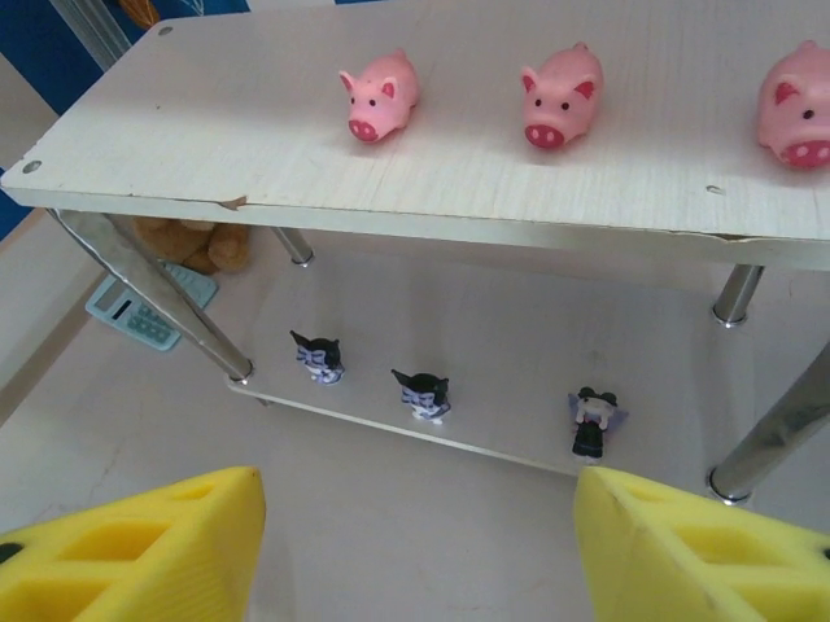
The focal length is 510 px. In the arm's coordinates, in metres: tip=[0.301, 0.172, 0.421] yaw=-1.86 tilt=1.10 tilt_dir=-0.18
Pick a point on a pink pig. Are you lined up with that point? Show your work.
Pink pig: at (566, 90)
Where the gripper would land if it went straight down: (461, 554)
Gap right in the image ≈ 0.053 m
Gap up in the image ≈ 0.168 m
Image right, in the arm's axes = (cos(yaw), sin(yaw)) = (cos(-1.86), sin(-1.86)) = (-0.285, -0.958)
Image up, in the arm's axes = (-sin(yaw), cos(yaw)) = (0.958, -0.285)
Move = gap right × image right + gap up × image up = 0.053 × (-0.285, -0.958) + 0.168 × (0.958, -0.285) = (0.146, -0.099) m
Goal = tip + move = (0.301, 0.172) + (0.146, -0.099) = (0.447, 0.073) m
Length of the move = √(0.146² + (-0.099)²) = 0.176 m
Lined up (within 0.02 m)? 0.176 ≥ 0.02, so no
